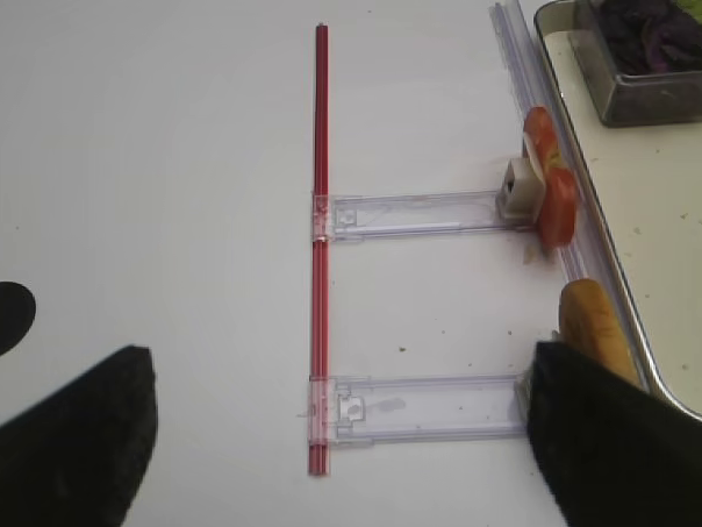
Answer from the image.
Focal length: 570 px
Is the red strip at pixel 319,367 left or right of the robot hand?
Answer:
Should be left.
Given the gripper's current pointing direction, how far ahead of the fingertips is the red strip at pixel 319,367?
Answer:
Estimated 184 mm.
